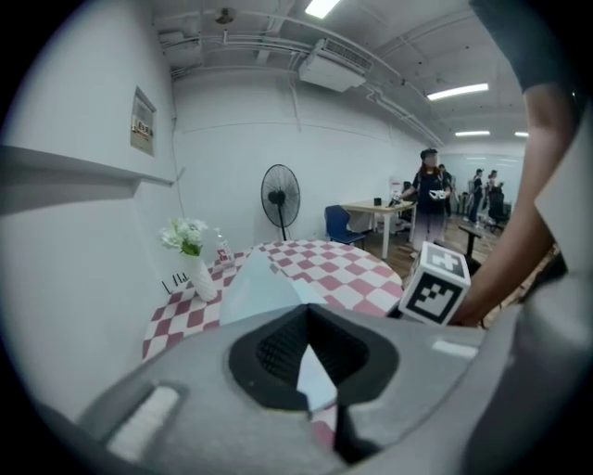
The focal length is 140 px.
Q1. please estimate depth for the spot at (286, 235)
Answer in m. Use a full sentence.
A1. The range from the camera to the spot at (286, 235) is 2.098 metres.

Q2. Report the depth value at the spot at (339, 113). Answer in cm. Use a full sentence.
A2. Along the camera's viewing axis, the spot at (339, 113) is 200.1 centimetres out.

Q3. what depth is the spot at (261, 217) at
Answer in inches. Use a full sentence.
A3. The spot at (261, 217) sits 73.7 inches from the camera.

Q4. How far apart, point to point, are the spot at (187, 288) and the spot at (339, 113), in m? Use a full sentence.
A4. Taking depth into account, the spot at (187, 288) and the spot at (339, 113) are 3.122 metres apart.

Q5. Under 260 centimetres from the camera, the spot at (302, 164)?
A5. yes

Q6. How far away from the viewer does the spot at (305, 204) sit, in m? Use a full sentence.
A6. The range from the camera to the spot at (305, 204) is 2.121 metres.

